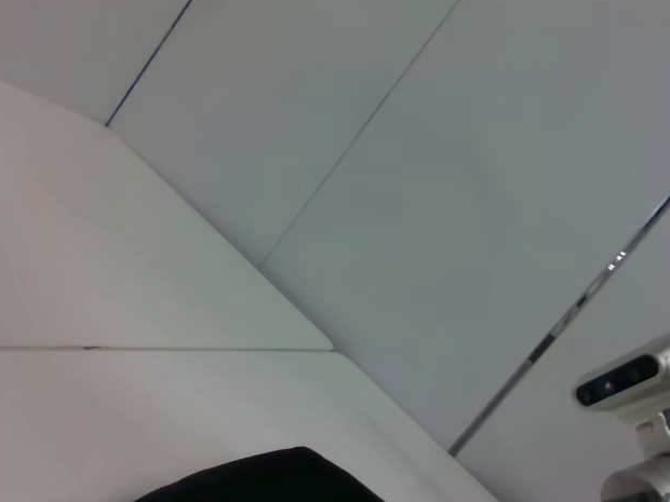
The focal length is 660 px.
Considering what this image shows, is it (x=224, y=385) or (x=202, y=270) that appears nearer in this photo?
(x=224, y=385)

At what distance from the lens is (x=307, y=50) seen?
0.988m

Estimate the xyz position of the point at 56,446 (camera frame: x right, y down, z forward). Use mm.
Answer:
(-158, 111, 374)

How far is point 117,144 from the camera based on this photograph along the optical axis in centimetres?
104.9

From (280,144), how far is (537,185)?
1.238 ft

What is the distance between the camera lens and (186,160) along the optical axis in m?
1.052

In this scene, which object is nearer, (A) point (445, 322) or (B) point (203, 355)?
(B) point (203, 355)

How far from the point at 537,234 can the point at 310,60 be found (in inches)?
16.52

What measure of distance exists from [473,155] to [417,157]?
2.99 inches

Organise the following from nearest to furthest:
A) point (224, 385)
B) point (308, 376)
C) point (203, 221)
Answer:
point (224, 385) → point (308, 376) → point (203, 221)

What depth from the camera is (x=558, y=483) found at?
0.793 meters

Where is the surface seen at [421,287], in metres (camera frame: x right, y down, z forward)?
(0.116, 0.049, 0.880)

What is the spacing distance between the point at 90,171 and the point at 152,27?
0.343 meters

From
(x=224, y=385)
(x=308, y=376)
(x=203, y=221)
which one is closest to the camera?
(x=224, y=385)

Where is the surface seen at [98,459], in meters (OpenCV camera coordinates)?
(-0.139, 0.123, 0.388)

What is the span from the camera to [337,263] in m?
0.931

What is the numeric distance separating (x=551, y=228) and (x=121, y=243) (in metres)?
0.512

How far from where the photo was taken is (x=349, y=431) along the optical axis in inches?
26.78

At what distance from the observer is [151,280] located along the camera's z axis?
0.674m

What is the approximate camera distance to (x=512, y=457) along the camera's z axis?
32.05 inches

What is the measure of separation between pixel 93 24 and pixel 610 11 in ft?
2.357

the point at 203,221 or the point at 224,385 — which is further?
the point at 203,221

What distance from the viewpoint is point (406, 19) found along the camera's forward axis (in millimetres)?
931
